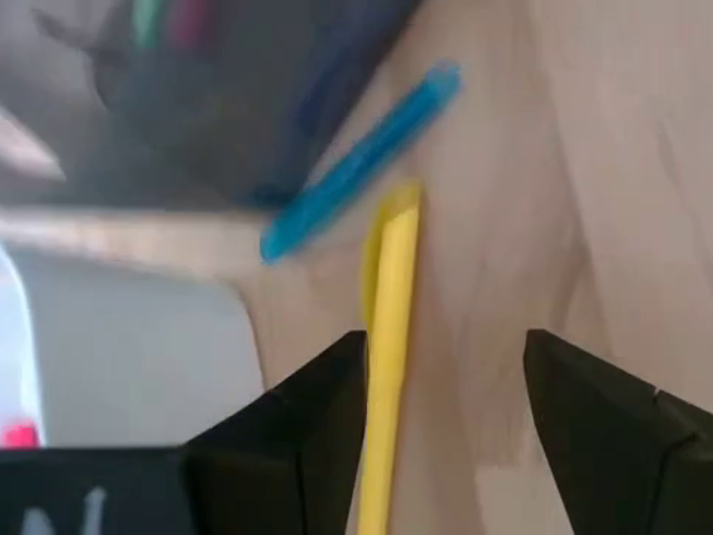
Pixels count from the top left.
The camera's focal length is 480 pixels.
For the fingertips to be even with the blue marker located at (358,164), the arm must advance 0.064 m.
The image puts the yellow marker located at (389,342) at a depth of 0.150 m.
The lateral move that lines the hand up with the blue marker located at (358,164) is 0.026 m to the left.
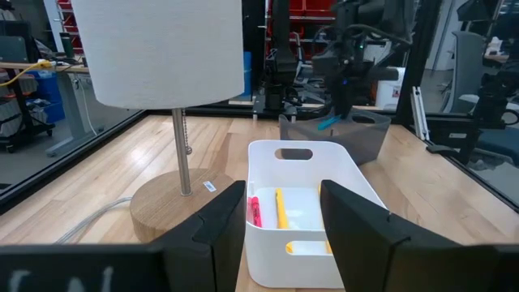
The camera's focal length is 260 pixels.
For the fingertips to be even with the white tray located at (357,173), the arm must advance 0.197 m.
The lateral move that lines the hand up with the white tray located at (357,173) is 0.107 m to the right.
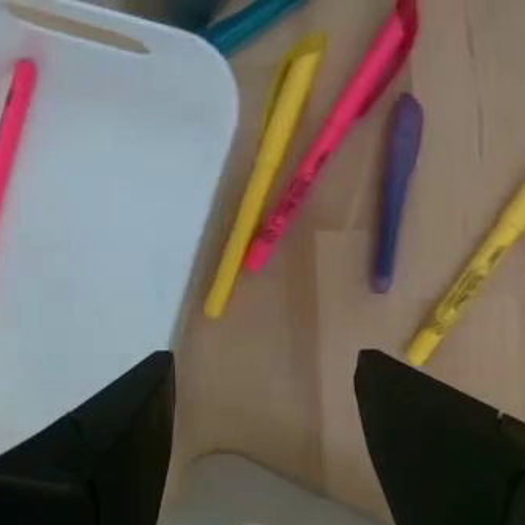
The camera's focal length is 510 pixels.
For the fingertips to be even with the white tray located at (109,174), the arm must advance 0.156 m.
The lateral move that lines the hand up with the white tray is 0.066 m to the left.
